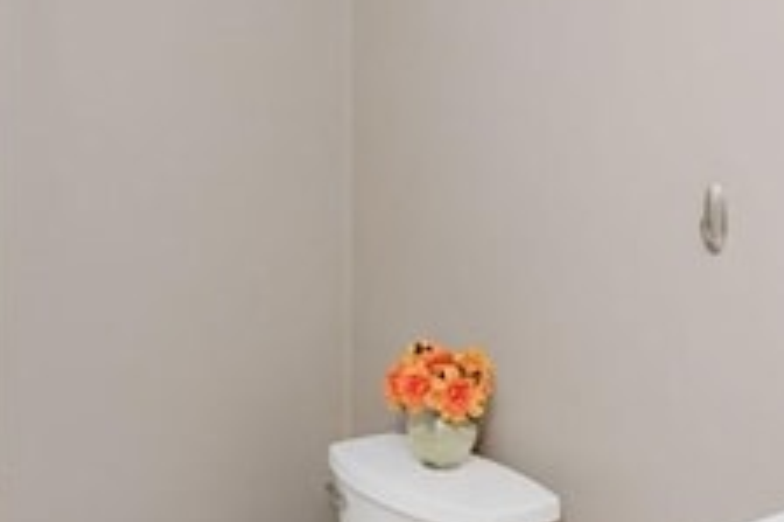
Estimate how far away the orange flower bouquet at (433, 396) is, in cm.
207.4
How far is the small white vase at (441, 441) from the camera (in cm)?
207.6
